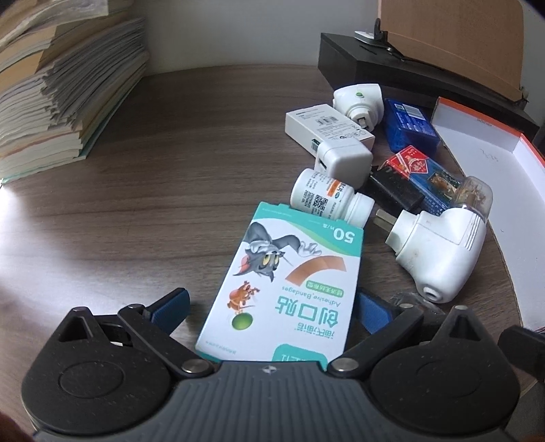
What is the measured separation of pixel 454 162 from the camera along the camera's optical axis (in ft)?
0.855

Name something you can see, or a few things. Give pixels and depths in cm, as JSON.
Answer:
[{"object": "bandage box", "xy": [286, 289], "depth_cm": 12.8}, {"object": "desk", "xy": [153, 191], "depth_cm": 21.2}, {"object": "pill bottle", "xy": [328, 199], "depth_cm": 17.2}]

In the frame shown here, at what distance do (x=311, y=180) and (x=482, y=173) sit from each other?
0.273 m

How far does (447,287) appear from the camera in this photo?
128 millimetres

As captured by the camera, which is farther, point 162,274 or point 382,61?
point 382,61

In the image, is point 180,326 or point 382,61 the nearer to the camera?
point 180,326

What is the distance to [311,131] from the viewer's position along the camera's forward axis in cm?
22.7

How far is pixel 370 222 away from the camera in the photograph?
19.7 centimetres

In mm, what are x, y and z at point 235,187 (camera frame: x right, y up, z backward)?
(-31, 38, -215)

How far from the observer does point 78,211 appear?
0.198 metres

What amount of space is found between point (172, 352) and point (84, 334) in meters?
0.047

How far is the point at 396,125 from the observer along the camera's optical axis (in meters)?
0.241

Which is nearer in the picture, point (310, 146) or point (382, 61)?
point (310, 146)

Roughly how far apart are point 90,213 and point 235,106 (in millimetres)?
222

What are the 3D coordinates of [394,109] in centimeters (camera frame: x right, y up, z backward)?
(15.2, 15.1, -25.9)

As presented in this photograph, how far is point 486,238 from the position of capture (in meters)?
0.190

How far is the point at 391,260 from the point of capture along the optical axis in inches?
6.92

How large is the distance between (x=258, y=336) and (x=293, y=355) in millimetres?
19
